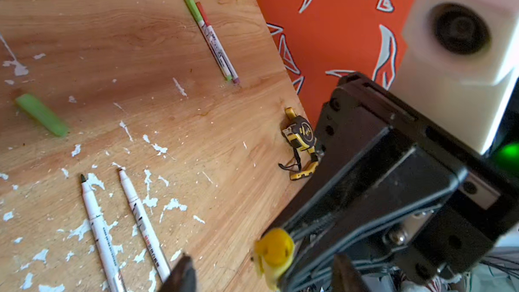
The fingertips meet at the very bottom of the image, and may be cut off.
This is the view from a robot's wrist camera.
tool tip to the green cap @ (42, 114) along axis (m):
0.15
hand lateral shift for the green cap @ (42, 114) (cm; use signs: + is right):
-17
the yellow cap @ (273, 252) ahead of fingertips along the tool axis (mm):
11
